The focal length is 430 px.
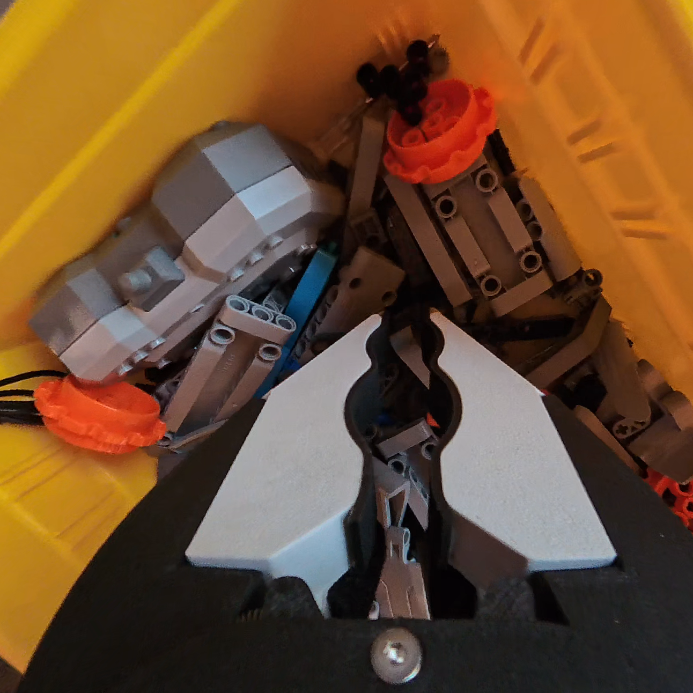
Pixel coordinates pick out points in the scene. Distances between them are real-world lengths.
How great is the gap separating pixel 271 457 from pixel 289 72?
4.12 inches

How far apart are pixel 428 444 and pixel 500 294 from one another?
0.212 feet

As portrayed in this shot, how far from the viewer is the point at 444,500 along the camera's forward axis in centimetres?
7.0

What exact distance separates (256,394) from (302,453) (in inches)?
3.51

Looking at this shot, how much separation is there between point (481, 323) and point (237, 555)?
0.391ft

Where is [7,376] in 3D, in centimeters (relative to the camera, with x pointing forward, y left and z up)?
(17.2, 11.7, -1.1)

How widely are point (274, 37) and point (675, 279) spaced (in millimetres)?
117

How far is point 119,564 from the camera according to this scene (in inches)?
2.71

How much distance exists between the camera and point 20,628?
0.137 m

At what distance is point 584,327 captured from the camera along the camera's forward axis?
0.483 ft

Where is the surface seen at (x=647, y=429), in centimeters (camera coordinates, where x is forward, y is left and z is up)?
(15.5, -12.1, -3.4)

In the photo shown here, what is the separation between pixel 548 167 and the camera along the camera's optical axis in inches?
5.08

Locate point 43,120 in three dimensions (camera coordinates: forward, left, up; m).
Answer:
(0.096, 0.058, 0.044)

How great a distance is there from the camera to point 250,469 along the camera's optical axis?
8.2 cm

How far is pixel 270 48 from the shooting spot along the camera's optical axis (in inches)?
4.44

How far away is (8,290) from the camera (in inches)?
5.54

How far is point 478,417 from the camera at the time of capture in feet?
0.283
